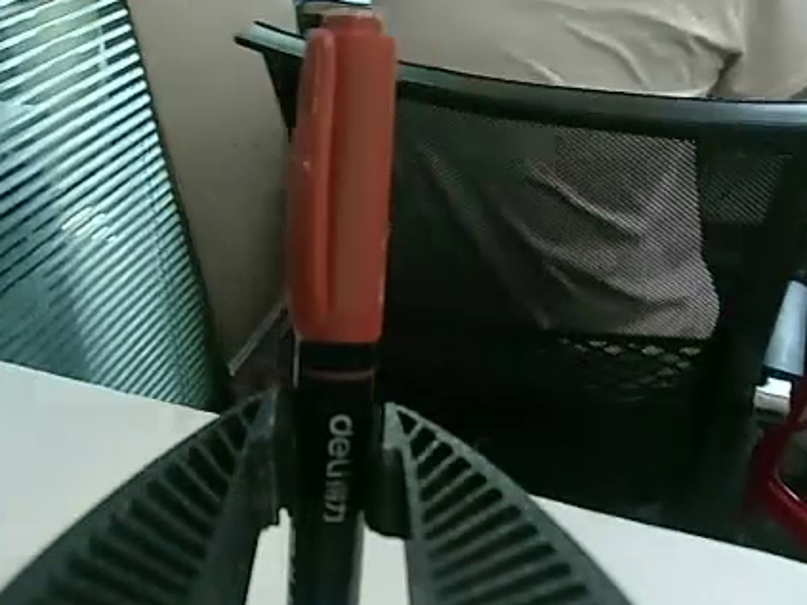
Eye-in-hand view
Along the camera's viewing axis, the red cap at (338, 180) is 12.3 centimetres out.
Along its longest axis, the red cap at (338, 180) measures 4.7 centimetres.
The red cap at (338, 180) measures 1.5 centimetres across.
